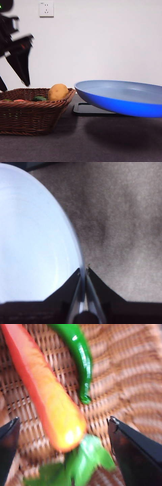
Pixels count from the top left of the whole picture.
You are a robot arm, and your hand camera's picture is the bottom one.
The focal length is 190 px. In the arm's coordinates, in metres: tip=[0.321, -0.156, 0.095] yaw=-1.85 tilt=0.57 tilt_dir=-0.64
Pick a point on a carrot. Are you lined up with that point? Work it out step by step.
Carrot: at (41, 384)
Where the gripper would land: (55, 422)
Error right in the image ~ -0.012 m
Error up in the image ~ 0.034 m
Image right, in the arm's axes = (cos(yaw), sin(yaw)) = (cos(-1.85), sin(-1.85)) = (-0.276, -0.961)
Image up, in the arm's axes = (-sin(yaw), cos(yaw)) = (0.961, -0.276)
Move = error right * image right + error up * image up = -0.012 * (-0.276, -0.961) + 0.034 * (0.961, -0.276) = (0.036, 0.002) m
Target = tip + move = (0.321, -0.156) + (0.036, 0.002) = (0.357, -0.154) m
Length of the move = sqrt(0.036**2 + 0.002**2) = 0.036 m
Lined up (within 0.02 m)? 0.036 >= 0.02, so no
